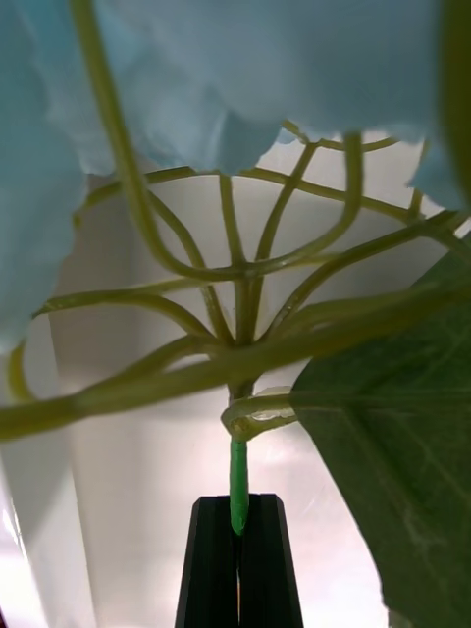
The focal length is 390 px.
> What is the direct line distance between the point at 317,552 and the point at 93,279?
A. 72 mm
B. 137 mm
B
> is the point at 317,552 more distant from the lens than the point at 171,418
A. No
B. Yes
B
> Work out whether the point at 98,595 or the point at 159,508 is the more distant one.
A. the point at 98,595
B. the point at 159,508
A
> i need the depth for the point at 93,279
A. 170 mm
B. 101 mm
B
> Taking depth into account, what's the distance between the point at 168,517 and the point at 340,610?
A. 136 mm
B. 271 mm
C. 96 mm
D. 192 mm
C
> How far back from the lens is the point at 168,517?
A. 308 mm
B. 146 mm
B
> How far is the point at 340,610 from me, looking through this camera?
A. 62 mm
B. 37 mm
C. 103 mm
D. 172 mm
D
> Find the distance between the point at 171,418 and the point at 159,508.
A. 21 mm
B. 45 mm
B
